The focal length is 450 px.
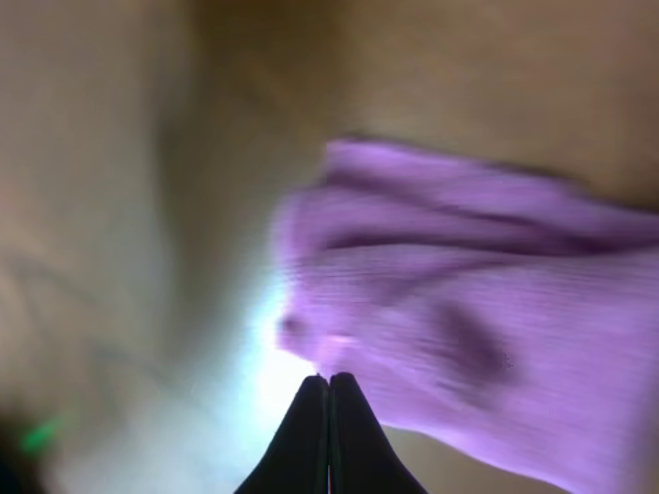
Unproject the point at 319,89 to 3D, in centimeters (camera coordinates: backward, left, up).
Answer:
(-22.1, 0.5, 7.8)

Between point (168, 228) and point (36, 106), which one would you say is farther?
point (36, 106)

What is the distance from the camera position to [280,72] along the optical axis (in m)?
0.227

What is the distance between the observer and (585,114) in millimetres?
182

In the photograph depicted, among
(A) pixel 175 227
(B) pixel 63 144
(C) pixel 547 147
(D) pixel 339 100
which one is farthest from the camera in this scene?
(B) pixel 63 144

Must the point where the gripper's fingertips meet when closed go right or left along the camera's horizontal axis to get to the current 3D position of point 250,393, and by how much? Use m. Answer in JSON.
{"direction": "left", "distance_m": 0.046}

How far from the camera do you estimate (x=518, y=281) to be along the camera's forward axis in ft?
0.660

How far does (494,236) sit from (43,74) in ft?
0.982

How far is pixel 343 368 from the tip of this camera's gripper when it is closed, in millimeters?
147

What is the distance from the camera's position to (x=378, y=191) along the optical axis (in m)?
0.218

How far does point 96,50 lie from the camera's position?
0.269 meters

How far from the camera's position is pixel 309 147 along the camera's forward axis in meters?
0.228

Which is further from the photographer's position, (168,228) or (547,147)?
(168,228)

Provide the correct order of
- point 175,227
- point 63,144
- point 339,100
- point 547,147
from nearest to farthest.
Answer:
point 547,147
point 339,100
point 175,227
point 63,144

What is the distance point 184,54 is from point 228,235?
104 mm

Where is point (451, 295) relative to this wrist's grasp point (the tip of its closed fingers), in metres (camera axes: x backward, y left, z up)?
(-0.117, -0.059, 0.011)

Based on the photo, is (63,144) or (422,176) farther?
(63,144)

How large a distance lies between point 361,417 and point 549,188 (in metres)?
0.157

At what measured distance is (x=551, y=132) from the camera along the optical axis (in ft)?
0.615

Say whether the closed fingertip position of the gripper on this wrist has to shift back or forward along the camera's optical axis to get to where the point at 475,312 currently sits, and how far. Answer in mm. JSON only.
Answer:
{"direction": "forward", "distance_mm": 114}

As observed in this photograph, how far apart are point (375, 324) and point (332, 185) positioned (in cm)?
7.3

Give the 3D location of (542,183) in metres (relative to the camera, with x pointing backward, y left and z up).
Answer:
(-0.191, -0.091, 0.027)

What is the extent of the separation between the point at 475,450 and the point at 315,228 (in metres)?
0.137

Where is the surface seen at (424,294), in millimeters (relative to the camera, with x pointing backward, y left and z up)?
(-215, -46, -23)

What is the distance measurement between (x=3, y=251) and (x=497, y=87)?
1.187ft

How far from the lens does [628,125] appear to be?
0.582 ft

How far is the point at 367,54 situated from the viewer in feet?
0.688
